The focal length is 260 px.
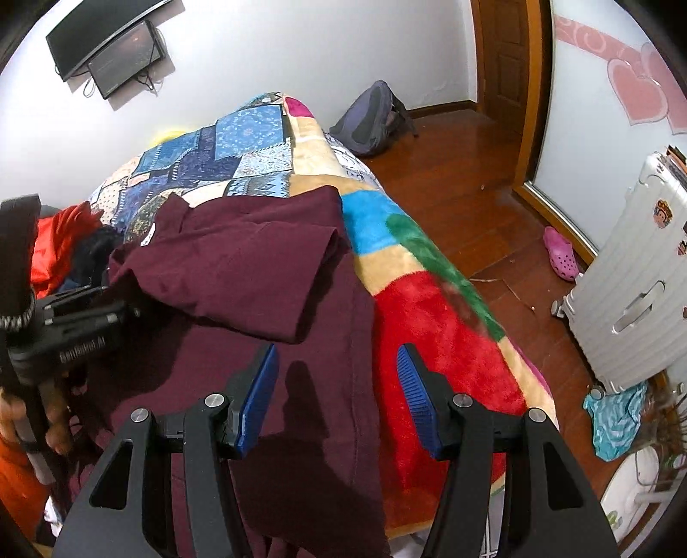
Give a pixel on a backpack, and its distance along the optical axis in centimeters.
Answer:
(369,120), 117.4 centimeters

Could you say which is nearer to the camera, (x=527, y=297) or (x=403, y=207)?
(x=527, y=297)

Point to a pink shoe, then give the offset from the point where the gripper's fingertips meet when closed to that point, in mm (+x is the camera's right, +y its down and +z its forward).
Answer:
[560,253], offset (805, -151, 564)

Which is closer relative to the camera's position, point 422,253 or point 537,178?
point 422,253

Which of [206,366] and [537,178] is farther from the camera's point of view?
[537,178]

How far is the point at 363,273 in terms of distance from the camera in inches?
8.56

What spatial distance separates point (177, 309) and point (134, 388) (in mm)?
70

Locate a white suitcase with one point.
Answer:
(635, 292)

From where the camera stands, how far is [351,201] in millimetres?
295

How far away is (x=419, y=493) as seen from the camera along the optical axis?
112mm

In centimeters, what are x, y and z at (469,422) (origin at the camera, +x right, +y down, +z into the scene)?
(3.9, 4.0, 6.3)

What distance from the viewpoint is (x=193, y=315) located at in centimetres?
17.0

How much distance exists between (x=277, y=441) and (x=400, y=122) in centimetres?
160.8

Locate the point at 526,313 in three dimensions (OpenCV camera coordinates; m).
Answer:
(0.606, 0.090, 0.684)

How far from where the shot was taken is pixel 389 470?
121mm

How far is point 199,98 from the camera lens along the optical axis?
1.00m

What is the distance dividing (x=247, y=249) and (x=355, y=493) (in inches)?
6.65

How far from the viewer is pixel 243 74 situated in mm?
994

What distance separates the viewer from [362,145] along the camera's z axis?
1.25m

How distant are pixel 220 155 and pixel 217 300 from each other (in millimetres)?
586
